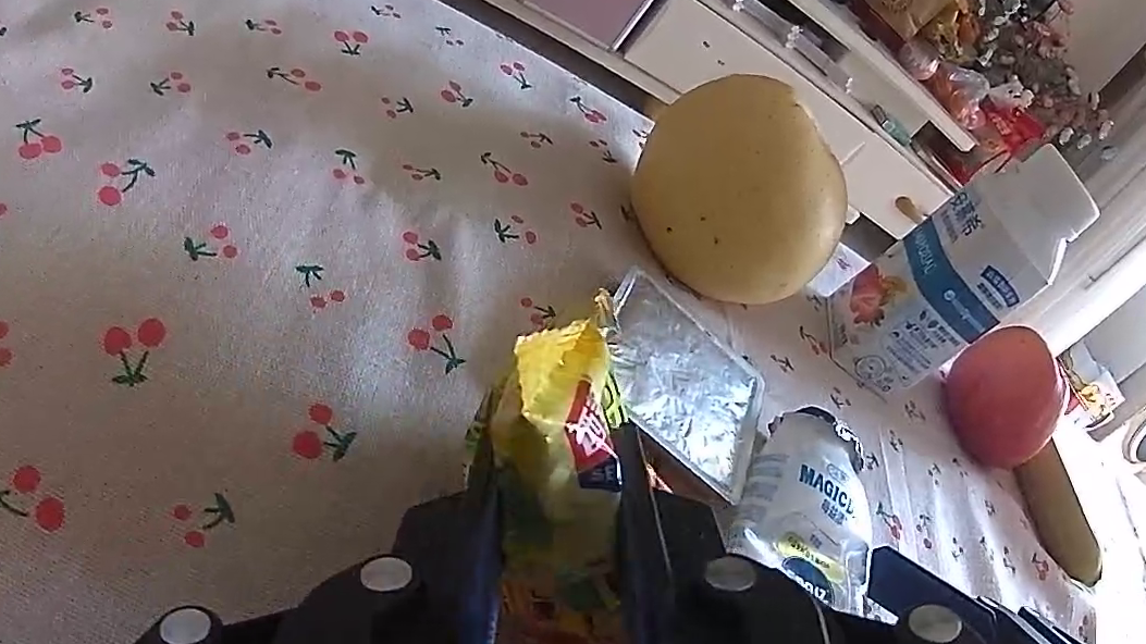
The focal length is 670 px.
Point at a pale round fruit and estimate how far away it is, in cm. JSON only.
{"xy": [741, 189], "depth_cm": 21.0}
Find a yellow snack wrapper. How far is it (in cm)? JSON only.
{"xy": [554, 410], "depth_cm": 10.7}
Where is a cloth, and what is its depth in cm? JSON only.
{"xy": [155, 277], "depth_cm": 13.2}
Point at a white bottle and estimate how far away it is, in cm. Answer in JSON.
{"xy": [989, 248], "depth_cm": 22.9}
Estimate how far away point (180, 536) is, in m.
0.103
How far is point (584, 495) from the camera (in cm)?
10.3
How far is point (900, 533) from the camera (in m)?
0.228
